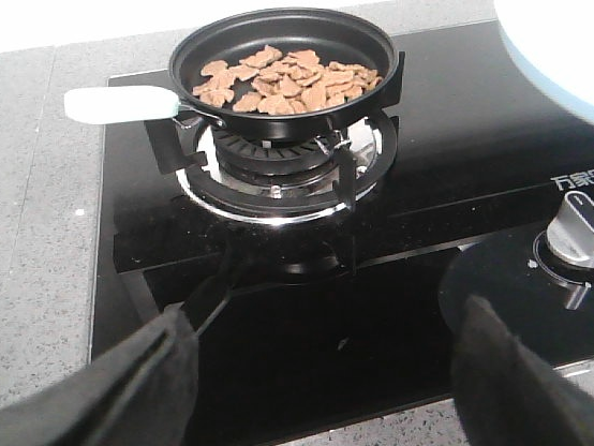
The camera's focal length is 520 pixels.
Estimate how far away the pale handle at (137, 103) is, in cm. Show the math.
True size ≈ 6.3 cm
Endpoints: (64, 106), (179, 102)
Size in the image = √((179 - 64)² + (106 - 102)²) = 115 px
Depth = focal length × true size / size in the image = 520 × 6.3 / 115 = 28.5 cm
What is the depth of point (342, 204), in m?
0.389
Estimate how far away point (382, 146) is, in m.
0.435
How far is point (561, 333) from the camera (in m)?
0.316
